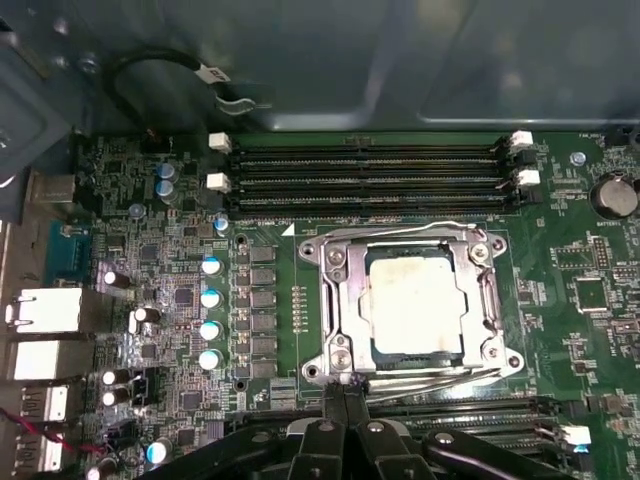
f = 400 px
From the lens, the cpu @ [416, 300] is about 18.3 centimetres away.
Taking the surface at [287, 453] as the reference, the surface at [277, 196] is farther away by 9.2 centimetres.
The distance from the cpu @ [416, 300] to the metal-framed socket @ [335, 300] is 3.7 centimetres.
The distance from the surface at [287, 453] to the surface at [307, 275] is 9.6 centimetres.
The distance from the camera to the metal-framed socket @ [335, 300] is 18.4 centimetres.
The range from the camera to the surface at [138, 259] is 18.8 centimetres.
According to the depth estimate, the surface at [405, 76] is 17.2 centimetres from the camera.
